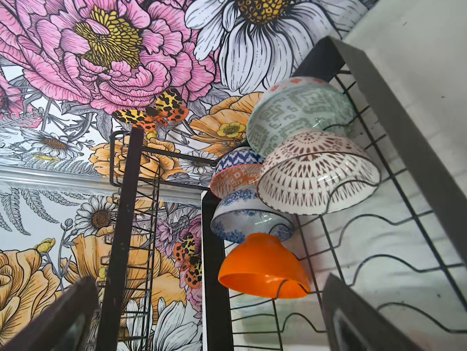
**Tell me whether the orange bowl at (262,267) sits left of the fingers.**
no

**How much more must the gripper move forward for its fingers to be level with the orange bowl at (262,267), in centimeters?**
approx. 11.7 centimeters

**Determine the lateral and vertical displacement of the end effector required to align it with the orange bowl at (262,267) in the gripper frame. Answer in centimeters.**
right 6.0 centimeters and down 13.4 centimeters

